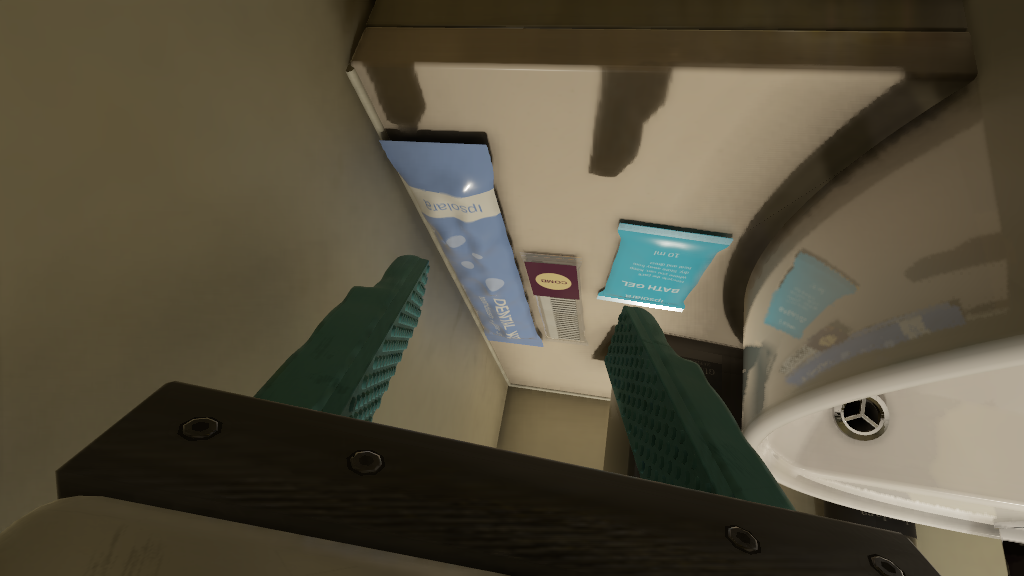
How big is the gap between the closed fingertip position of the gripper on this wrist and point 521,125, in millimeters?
72

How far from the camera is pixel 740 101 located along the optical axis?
0.170 meters

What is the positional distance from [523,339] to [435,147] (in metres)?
0.221

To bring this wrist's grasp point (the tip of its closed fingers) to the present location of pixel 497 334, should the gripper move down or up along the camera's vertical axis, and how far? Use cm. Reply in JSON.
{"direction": "down", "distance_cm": 2.6}

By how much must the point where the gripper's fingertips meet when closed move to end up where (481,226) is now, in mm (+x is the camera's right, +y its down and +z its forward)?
(-18, -39, 67)

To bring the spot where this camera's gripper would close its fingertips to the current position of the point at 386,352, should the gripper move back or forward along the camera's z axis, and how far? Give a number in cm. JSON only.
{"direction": "back", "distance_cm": 5.7}

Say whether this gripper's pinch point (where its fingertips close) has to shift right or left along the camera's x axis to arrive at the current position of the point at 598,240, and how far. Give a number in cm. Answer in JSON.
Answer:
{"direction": "right", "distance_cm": 4.1}

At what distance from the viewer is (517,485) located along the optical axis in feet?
0.224

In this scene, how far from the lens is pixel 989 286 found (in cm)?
12.8

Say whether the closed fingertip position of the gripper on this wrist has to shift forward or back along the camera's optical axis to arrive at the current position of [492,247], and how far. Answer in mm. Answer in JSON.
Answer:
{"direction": "forward", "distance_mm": 82}

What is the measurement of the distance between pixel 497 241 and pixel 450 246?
25 millimetres

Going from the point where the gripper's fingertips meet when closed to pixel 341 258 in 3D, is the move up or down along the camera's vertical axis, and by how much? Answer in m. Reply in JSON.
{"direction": "up", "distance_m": 0.020}

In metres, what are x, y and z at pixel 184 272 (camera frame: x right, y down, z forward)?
(-0.080, -0.004, 0.127)

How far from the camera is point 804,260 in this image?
201 mm

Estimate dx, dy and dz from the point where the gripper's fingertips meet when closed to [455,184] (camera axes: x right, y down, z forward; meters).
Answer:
(-0.027, -0.054, 0.040)

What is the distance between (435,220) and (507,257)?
1.87 inches

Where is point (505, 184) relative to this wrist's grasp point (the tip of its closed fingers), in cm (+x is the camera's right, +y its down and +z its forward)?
(-0.6, -5.6, 5.0)

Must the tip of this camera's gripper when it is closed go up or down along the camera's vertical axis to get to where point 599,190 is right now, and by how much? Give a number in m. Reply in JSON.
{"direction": "up", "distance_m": 0.051}

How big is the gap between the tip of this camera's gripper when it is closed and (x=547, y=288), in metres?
0.129

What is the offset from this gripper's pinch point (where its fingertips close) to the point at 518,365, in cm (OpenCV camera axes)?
(0.3, 6.5, 30.9)
